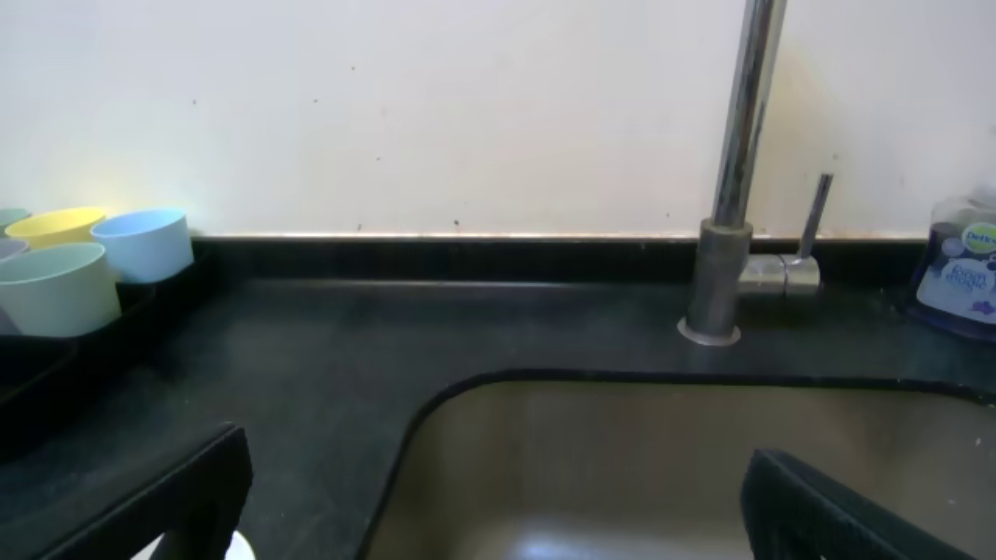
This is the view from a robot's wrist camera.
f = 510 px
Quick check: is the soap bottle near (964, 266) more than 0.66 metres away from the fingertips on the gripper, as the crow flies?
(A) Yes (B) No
(B)
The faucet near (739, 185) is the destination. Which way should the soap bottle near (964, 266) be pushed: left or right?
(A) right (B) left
(B)
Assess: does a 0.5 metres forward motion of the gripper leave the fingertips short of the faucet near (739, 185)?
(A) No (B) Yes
(A)
